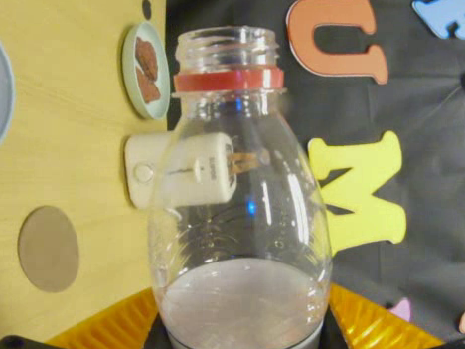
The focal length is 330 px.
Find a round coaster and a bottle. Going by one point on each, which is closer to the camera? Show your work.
Round coaster: at (47, 236), depth: about 28.3 cm
Bottle: at (240, 254), depth: about 8.9 cm
Comparison: 8.9 < 28.3
Closer: bottle
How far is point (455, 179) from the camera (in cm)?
86.8
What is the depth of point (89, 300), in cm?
32.4
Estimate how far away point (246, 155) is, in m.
0.093
